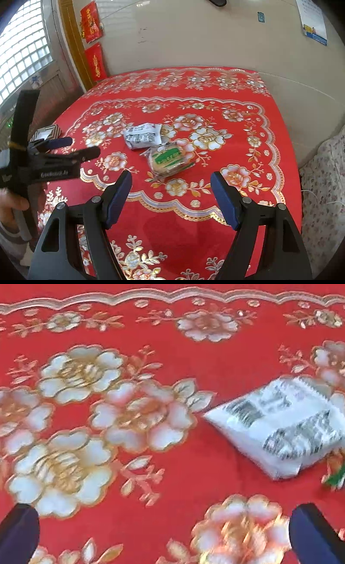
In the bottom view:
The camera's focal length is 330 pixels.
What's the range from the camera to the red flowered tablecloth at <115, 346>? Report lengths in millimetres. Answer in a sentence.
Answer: The red flowered tablecloth at <115, 346> is at a depth of 237 millimeters.
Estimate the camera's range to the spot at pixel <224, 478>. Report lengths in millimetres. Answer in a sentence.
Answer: From the lens, the spot at pixel <224, 478> is about 178 millimeters away.
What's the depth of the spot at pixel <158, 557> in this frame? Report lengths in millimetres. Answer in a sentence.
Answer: As far as I can tell, the spot at pixel <158, 557> is 152 millimeters from the camera.
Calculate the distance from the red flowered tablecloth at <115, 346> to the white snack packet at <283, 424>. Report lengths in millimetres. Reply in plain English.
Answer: Straight-line distance, the red flowered tablecloth at <115, 346> to the white snack packet at <283, 424>: 135 millimeters.
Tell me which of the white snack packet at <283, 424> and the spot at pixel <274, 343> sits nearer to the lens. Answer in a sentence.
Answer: Checking the white snack packet at <283, 424> against the spot at pixel <274, 343>, the one with less depth is the white snack packet at <283, 424>.
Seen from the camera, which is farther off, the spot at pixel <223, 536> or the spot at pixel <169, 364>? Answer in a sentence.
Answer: Between the spot at pixel <223, 536> and the spot at pixel <169, 364>, the more distant from the lens is the spot at pixel <169, 364>.
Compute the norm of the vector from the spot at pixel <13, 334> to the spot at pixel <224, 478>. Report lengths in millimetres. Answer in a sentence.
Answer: The estimated distance from the spot at pixel <224, 478> to the spot at pixel <13, 334> is 205 millimeters.
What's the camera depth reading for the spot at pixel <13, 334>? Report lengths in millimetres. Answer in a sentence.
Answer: The distance between the lens and the spot at pixel <13, 334> is 246 millimeters.
